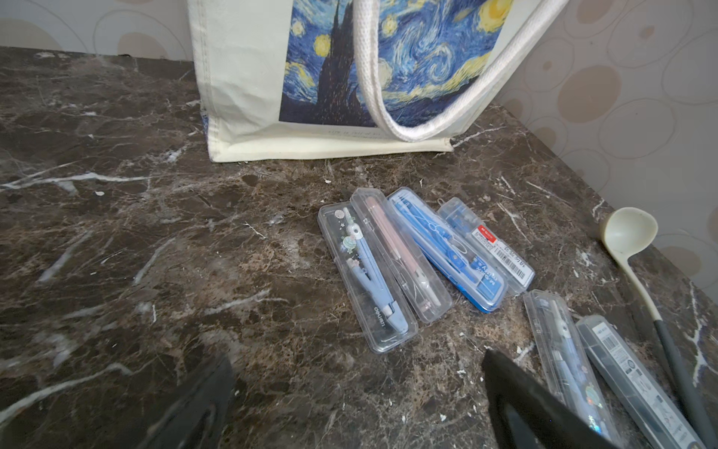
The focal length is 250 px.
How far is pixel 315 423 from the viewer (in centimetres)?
17.0

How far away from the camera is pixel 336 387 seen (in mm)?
186

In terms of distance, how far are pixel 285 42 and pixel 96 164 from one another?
0.202 meters

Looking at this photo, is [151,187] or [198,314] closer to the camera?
[198,314]

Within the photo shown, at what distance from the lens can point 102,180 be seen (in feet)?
0.726

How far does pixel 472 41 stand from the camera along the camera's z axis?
253 mm

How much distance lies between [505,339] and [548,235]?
201 millimetres

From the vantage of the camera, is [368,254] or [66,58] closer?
[368,254]

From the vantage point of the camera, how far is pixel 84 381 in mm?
150

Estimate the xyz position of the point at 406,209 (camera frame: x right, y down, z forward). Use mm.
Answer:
(58, -15, 293)

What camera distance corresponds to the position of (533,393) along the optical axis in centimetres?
7.1

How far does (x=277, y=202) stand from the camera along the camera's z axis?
26.2 centimetres

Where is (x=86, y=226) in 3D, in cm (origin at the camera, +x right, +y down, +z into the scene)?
(-21.1, 0.2, 19.7)

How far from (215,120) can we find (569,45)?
0.735 meters

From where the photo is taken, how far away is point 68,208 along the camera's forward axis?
20.0cm

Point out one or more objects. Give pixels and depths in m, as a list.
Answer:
- marble table (116, 233): 0.200 m
- cream ladle (630, 230): 0.381 m
- canvas bag (241, 77): 0.202 m

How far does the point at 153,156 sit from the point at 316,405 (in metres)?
0.263

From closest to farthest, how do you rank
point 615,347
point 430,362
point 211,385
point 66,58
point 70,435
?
1. point 211,385
2. point 70,435
3. point 430,362
4. point 615,347
5. point 66,58
